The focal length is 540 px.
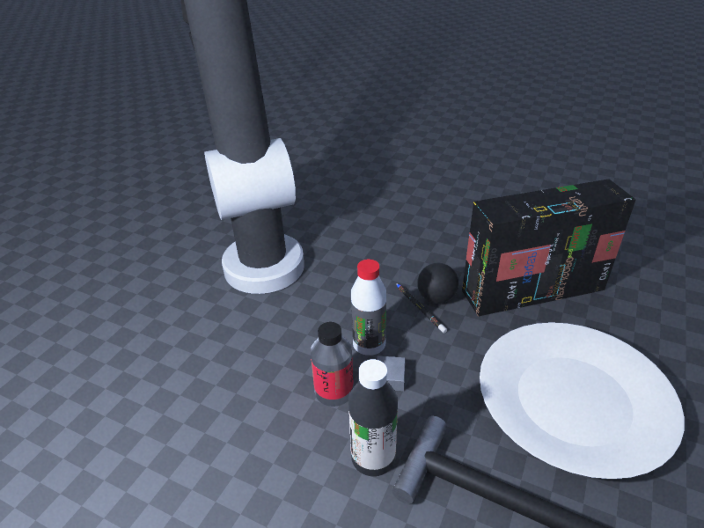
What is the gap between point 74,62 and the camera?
195.3 centimetres

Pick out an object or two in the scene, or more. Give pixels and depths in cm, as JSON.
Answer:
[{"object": "plate", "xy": [582, 400], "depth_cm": 72.6}, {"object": "box", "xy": [544, 245], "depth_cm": 80.4}, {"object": "pen", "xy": [422, 309], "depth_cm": 87.0}, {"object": "ball", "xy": [437, 282], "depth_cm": 84.8}]

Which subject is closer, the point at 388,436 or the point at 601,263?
the point at 388,436

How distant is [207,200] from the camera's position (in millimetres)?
1171

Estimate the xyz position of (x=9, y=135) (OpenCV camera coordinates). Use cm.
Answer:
(-93.1, -34.8, 146.5)

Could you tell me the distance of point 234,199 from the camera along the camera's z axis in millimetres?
811

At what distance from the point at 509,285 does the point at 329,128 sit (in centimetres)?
78.5

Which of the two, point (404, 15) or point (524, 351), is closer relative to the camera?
point (524, 351)

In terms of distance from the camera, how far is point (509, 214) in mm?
773

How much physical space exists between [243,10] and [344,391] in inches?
21.12

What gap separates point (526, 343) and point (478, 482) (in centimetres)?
25.1

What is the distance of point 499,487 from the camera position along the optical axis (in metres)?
0.611

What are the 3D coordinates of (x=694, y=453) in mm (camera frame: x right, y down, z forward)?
(422, 234, 665)

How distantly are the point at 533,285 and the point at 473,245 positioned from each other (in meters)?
0.120

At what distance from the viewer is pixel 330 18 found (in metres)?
2.351

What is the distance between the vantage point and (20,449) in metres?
0.695

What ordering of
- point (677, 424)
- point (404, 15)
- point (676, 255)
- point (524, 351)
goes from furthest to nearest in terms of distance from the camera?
point (404, 15), point (676, 255), point (524, 351), point (677, 424)

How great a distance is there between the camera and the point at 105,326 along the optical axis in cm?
86.9
